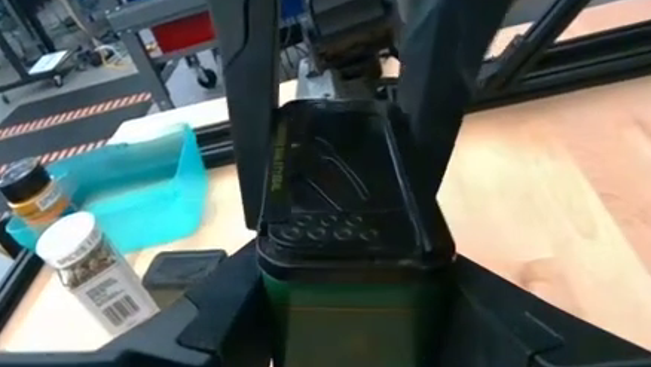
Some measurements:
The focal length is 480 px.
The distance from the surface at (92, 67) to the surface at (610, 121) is 163 in.
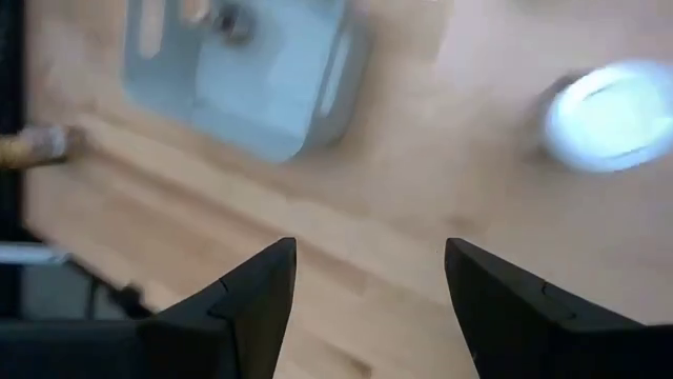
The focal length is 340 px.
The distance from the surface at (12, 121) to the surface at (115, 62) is 9 in.
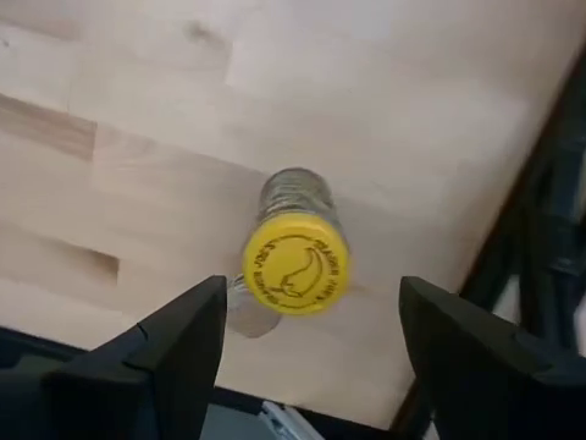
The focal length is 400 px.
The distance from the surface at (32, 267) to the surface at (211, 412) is 7 in.
